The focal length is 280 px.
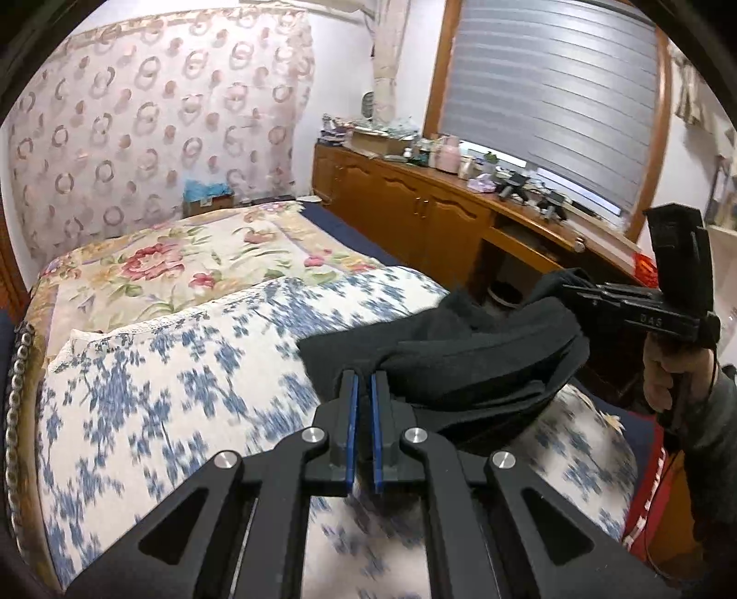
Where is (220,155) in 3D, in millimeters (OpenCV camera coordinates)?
(-973, -1010, 1525)

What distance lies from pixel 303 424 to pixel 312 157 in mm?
2226

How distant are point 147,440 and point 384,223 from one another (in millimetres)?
1662

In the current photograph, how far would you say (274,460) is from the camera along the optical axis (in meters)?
0.065

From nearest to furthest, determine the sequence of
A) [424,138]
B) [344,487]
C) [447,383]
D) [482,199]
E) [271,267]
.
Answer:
[344,487], [447,383], [271,267], [482,199], [424,138]

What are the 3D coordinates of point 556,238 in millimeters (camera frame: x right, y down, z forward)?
(788, -277, 946)

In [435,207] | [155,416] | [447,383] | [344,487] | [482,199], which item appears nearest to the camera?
[344,487]

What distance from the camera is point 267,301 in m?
0.338

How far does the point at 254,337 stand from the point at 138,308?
643 millimetres

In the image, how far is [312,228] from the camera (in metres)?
1.176

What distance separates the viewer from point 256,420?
0.706ft

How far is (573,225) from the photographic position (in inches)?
44.41

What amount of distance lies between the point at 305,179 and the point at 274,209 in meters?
0.948

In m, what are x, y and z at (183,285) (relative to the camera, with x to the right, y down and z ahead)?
(-0.564, -0.062, 0.747)

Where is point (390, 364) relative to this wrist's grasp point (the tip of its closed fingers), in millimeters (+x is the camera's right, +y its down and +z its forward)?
(13, -7, 3)

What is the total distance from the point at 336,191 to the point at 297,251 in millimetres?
1152

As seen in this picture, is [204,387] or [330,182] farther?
[330,182]

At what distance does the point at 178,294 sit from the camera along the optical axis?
0.712m

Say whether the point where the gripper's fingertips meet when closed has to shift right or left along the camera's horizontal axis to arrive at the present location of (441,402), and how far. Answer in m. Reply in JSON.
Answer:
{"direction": "right", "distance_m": 0.036}

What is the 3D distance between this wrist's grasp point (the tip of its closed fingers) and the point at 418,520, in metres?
0.135

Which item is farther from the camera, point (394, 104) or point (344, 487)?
point (394, 104)

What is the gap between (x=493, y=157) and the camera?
1.293m

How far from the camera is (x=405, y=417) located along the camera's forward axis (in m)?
0.090

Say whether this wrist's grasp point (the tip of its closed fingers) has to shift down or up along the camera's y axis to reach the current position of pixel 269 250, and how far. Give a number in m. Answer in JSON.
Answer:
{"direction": "up", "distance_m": 0.237}

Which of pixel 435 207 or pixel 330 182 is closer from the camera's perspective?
pixel 435 207

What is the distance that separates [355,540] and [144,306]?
825mm

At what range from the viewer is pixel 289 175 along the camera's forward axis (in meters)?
1.926
